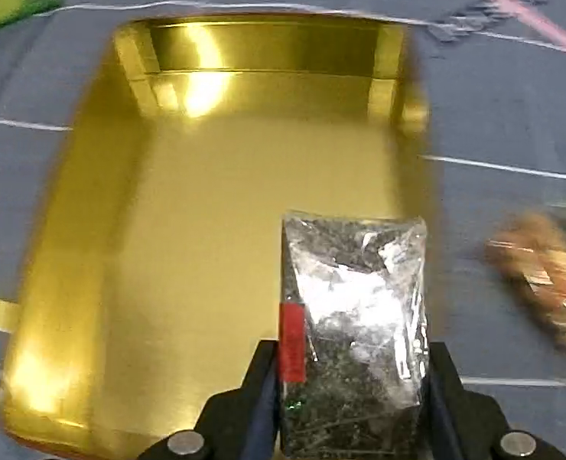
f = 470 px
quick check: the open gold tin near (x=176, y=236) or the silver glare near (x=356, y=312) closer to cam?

Of the two, the open gold tin near (x=176, y=236) and the silver glare near (x=356, y=312), the one nearest the camera is the silver glare.

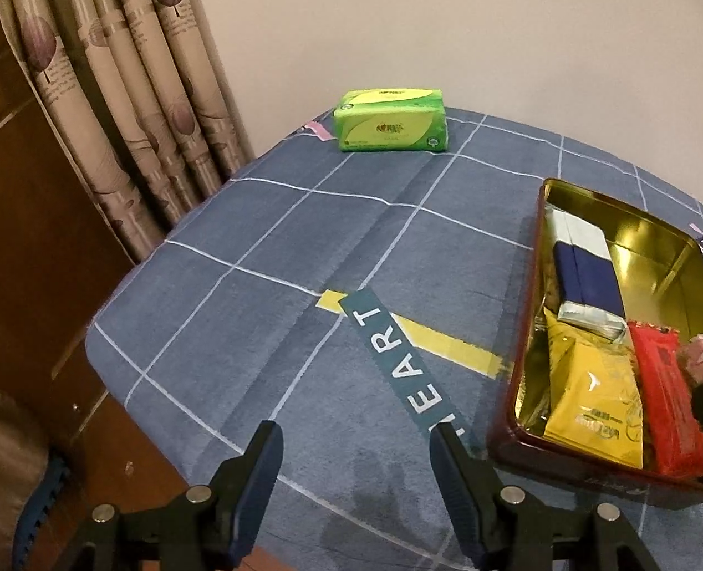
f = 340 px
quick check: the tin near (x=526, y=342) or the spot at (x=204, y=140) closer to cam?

Of the two, the tin near (x=526, y=342) and the spot at (x=204, y=140), the one nearest the camera is the tin near (x=526, y=342).

